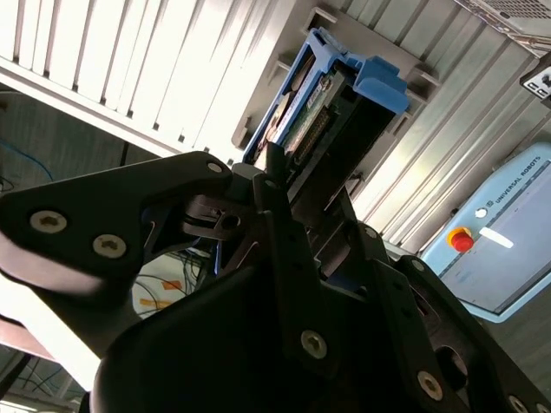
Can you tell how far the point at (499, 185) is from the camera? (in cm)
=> 47.9cm
